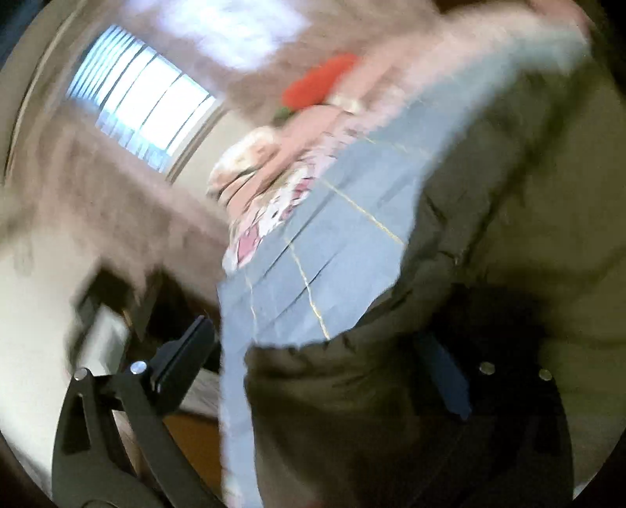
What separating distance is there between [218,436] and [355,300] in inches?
42.93

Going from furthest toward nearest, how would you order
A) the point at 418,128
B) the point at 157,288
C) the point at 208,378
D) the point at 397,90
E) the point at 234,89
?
1. the point at 157,288
2. the point at 208,378
3. the point at 234,89
4. the point at 397,90
5. the point at 418,128

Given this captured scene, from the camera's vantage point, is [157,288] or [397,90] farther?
[157,288]

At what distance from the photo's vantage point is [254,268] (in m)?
0.594

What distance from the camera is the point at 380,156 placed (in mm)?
448

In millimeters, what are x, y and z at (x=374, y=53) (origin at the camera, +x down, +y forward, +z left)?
(-906, 814, -280)

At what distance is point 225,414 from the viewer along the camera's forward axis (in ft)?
1.178

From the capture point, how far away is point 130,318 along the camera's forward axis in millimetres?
952

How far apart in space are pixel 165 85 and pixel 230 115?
563 millimetres

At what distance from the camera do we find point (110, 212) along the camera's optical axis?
3.420 ft

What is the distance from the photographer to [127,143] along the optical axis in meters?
1.098

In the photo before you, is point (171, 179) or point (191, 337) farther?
point (171, 179)

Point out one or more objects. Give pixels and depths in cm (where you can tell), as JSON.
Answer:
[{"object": "pink floral quilt", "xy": [274, 211], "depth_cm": 71.2}, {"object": "bulky olive-green padded jacket", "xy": [528, 203]}]

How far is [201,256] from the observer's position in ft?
4.393

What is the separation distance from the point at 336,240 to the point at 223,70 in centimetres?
115.0

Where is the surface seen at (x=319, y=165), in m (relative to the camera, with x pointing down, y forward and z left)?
(-0.234, 0.650, -0.014)

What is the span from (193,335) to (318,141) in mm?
853

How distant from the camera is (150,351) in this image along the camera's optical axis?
105.5 cm
